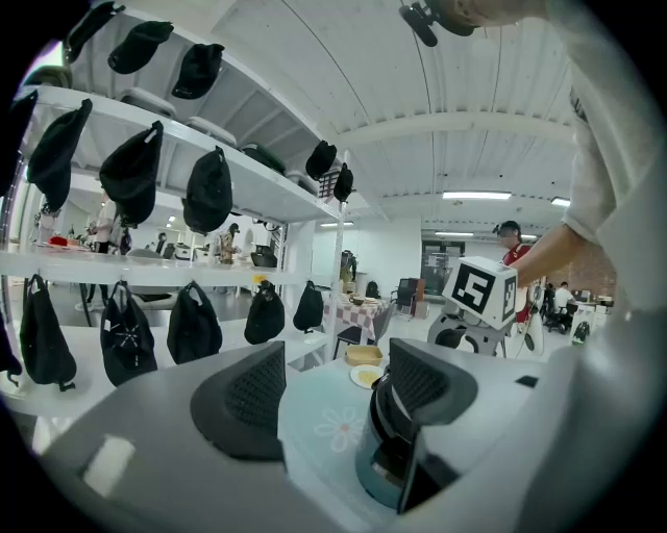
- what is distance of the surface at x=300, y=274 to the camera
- 0.774 meters.
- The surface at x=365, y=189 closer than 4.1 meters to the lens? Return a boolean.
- True
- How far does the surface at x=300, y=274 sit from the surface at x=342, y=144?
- 2.038 meters.
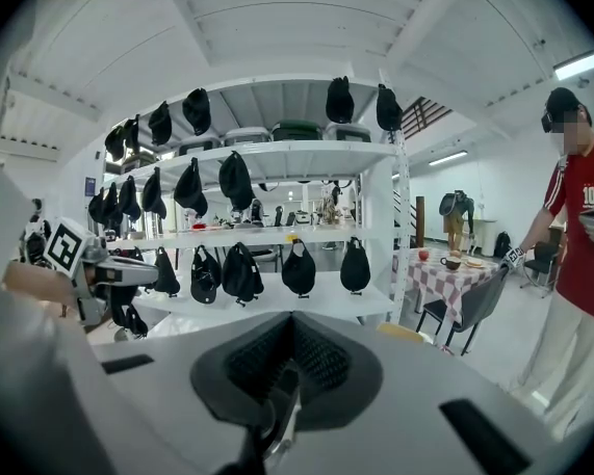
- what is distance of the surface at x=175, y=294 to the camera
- 0.719 meters.
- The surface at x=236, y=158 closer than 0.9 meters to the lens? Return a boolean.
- True
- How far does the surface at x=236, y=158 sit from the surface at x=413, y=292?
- 2.240 meters.
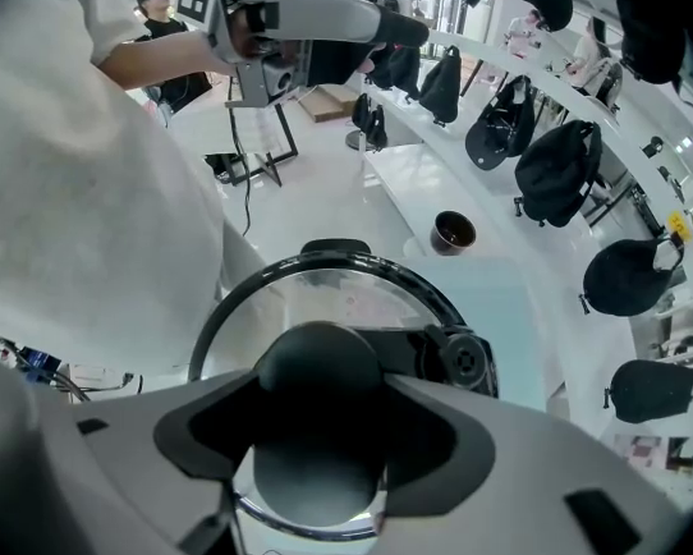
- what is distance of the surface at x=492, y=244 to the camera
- 0.992 meters.
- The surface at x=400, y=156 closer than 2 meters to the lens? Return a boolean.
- True
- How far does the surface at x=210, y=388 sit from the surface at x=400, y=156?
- 1.626 meters.
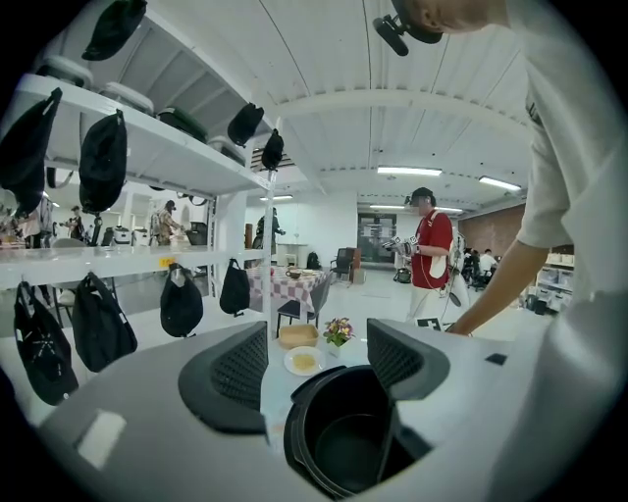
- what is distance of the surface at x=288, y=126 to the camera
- 1.918 meters.
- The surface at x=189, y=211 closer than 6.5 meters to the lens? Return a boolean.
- True
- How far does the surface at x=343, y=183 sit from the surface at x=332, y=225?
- 1.266 meters.
